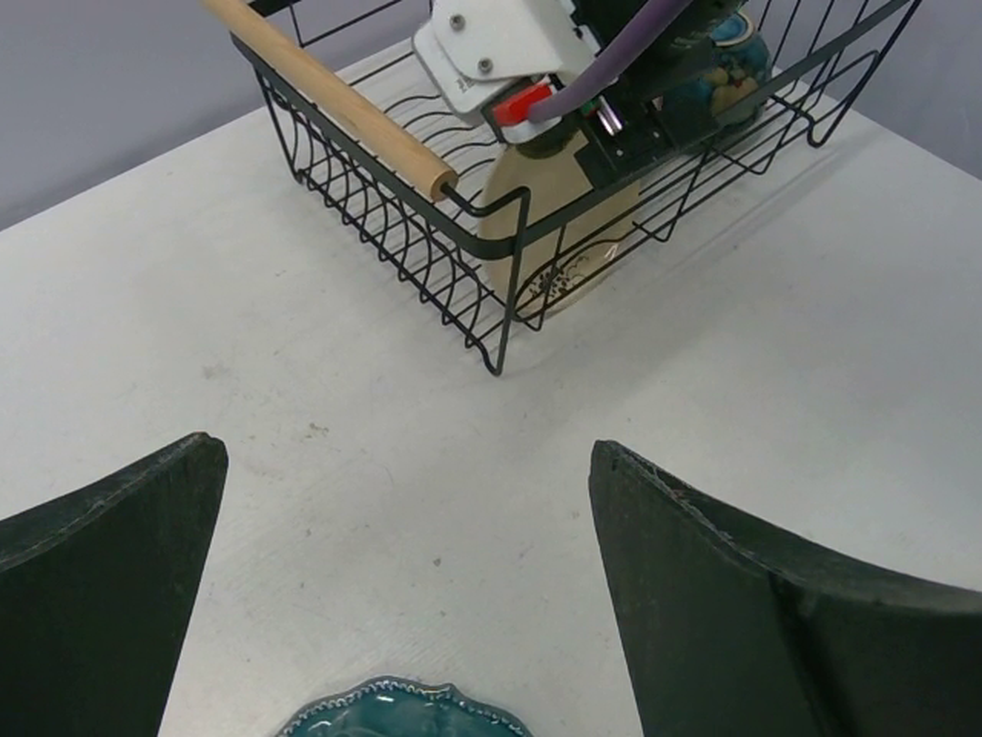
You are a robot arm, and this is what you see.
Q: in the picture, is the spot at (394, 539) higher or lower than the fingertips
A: lower
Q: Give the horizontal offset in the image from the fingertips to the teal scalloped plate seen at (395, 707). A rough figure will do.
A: left 1 cm
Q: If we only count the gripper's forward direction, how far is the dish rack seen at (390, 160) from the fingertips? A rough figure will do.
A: roughly 21 cm
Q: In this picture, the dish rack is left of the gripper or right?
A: left
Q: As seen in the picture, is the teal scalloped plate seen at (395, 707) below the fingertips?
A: yes
